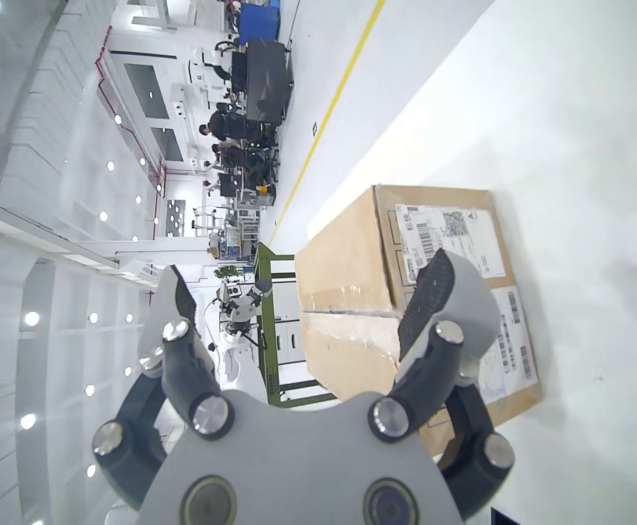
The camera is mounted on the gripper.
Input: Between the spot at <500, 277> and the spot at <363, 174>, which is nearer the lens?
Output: spot at <500, 277>
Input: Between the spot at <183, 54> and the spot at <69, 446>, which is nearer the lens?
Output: spot at <69, 446>
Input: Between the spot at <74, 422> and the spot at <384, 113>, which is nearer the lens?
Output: spot at <384, 113>
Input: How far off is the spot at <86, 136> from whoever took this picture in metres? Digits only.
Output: 4.30
